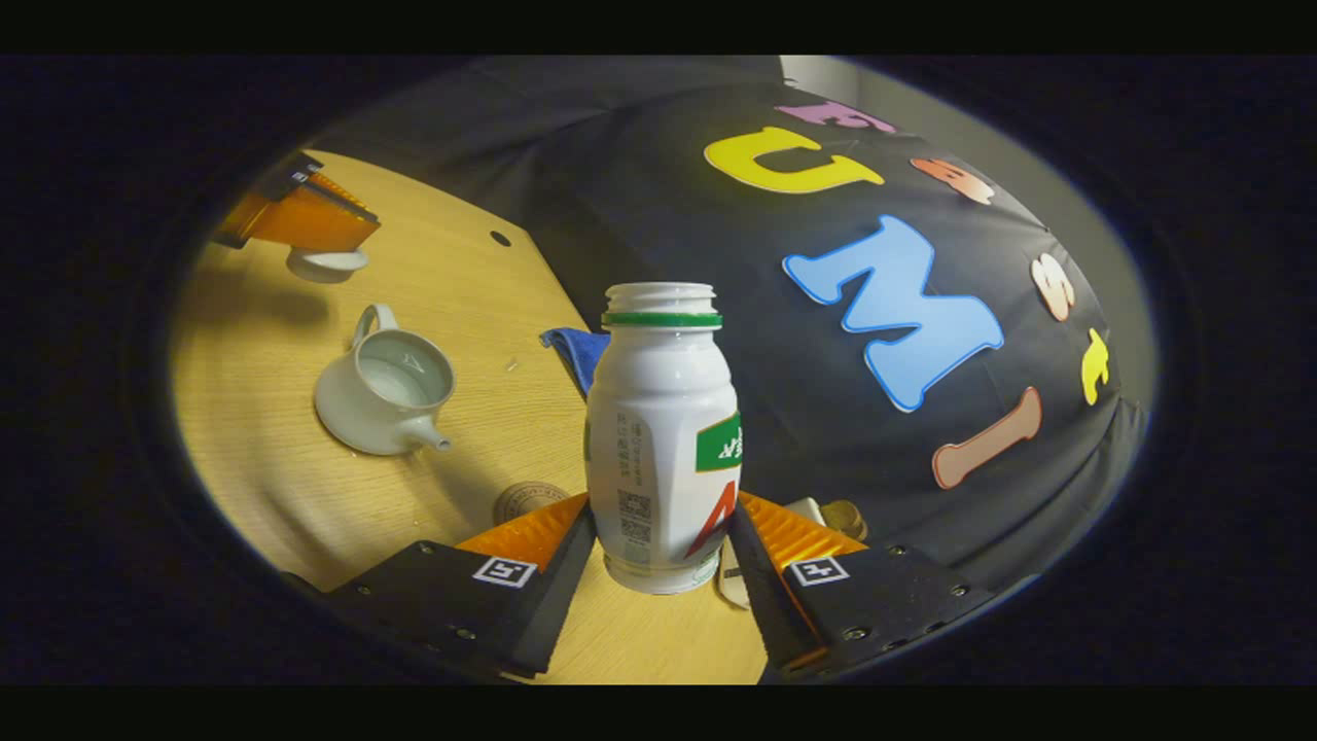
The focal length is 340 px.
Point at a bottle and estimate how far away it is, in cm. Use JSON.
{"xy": [661, 404], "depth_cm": 9.6}
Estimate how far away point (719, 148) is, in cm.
51.5
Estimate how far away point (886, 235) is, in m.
0.41
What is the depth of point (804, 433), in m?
0.48
